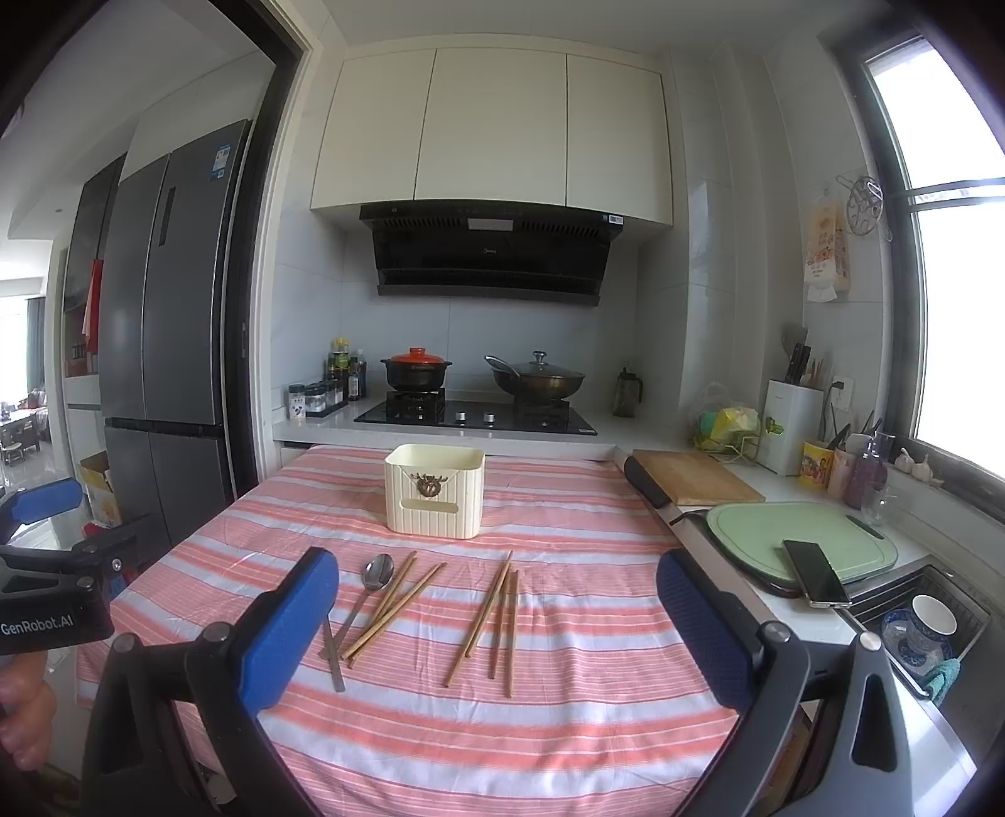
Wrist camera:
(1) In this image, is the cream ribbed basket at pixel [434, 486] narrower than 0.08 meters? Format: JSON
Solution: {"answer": false}
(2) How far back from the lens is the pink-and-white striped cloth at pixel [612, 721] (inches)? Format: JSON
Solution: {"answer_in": 11.2}
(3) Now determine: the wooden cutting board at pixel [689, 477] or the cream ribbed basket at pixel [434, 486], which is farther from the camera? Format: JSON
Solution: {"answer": "wooden cutting board"}
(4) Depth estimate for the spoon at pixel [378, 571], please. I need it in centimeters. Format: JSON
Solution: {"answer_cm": 50.0}
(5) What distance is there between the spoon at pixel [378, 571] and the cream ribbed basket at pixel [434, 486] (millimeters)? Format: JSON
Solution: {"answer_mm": 170}
